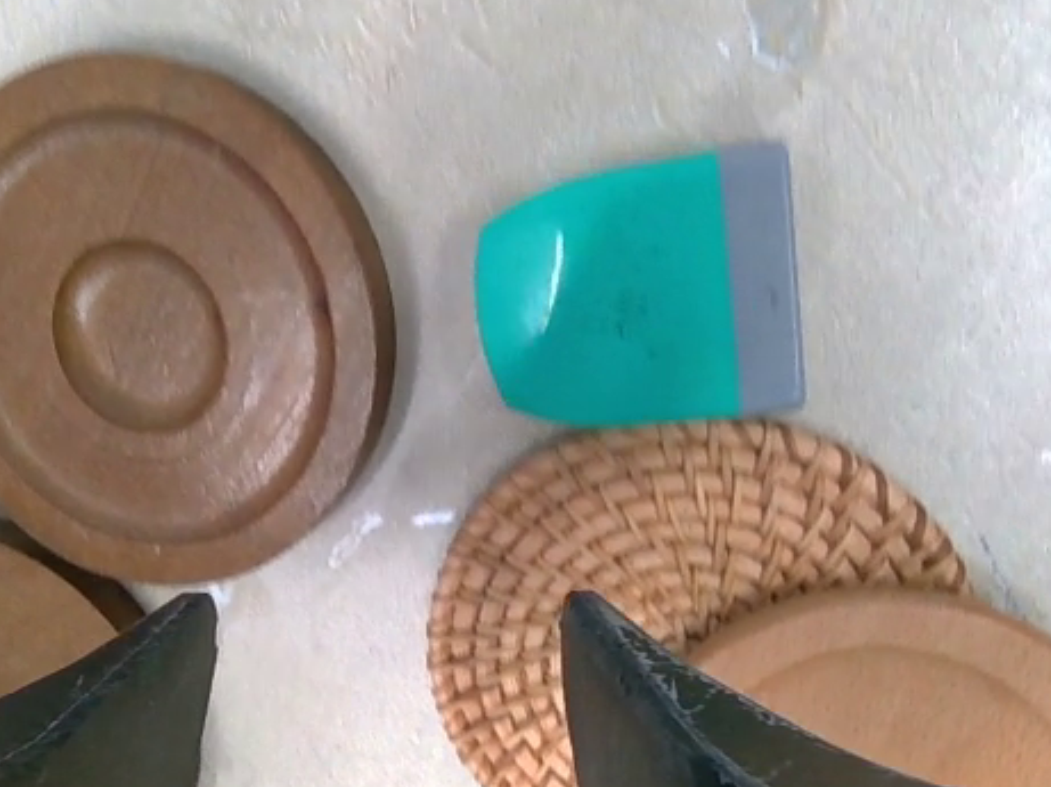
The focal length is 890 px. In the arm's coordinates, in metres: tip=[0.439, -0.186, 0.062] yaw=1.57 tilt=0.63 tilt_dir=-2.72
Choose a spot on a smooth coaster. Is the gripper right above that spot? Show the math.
Smooth coaster: at (938, 696)
Where the gripper would land: (449, 536)
Gap right in the image ~ 0.095 m
Gap up in the image ~ -0.023 m
Image right, in the arm's axes = (cos(yaw), sin(yaw)) = (cos(1.57), sin(1.57)) = (0.001, 1.000)
Image up, in the arm's axes = (-sin(yaw), cos(yaw)) = (-1.000, 0.001)
Move = gap right * image right + gap up * image up = 0.095 * (0.001, 1.000) + (-0.023) * (-1.000, 0.001) = (0.023, 0.095) m
Target = tip + move = (0.439, -0.186) + (0.023, 0.095) = (0.462, -0.091) m
Distance to move = sqrt(0.023**2 + 0.095**2) = 0.098 m
Lined up (within 0.02 m)? 0.098 >= 0.02, so no
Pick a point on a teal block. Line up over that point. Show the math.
Teal block: at (641, 286)
Where the gripper would land: (449, 536)
Gap right in the image ~ 0.037 m
Gap up in the image ~ 0.052 m
Image right, in the arm's axes = (cos(yaw), sin(yaw)) = (cos(1.57), sin(1.57)) = (0.001, 1.000)
Image up, in the arm's axes = (-sin(yaw), cos(yaw)) = (-1.000, 0.001)
Move = gap right * image right + gap up * image up = 0.037 * (0.001, 1.000) + 0.052 * (-1.000, 0.001) = (-0.052, 0.037) m
Target = tip + move = (0.439, -0.186) + (-0.052, 0.037) = (0.387, -0.149) m
Distance to move = sqrt((-0.052)**2 + 0.037**2) = 0.064 m
Lined up to begin with (within 0.02 m)? 0.064 >= 0.02, so no
